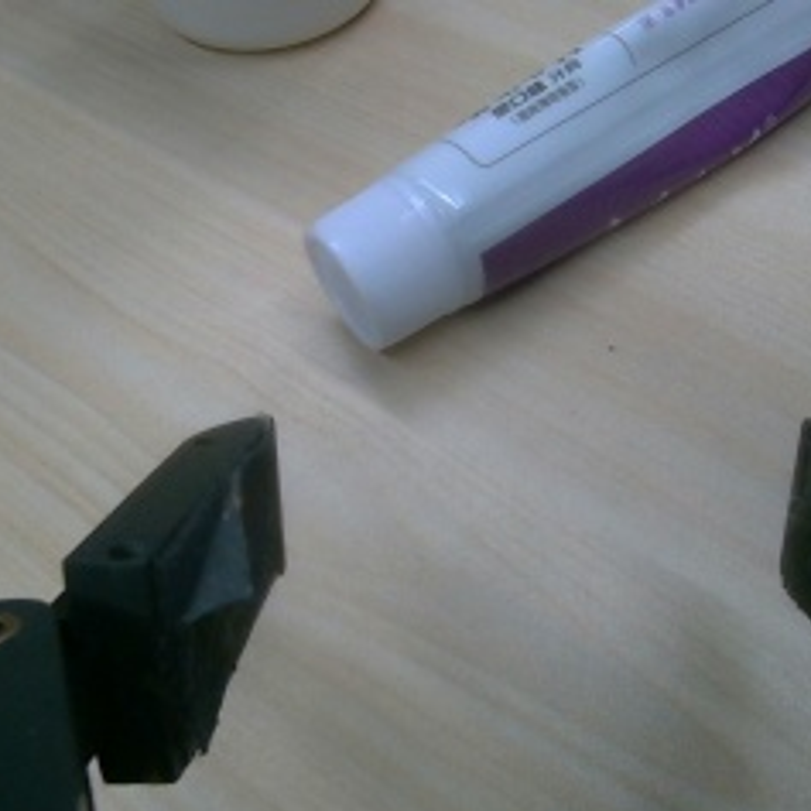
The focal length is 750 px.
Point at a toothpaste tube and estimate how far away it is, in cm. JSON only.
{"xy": [597, 138], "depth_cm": 14.6}
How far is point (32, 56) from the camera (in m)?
0.208
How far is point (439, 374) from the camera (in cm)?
15.1
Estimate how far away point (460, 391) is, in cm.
14.9
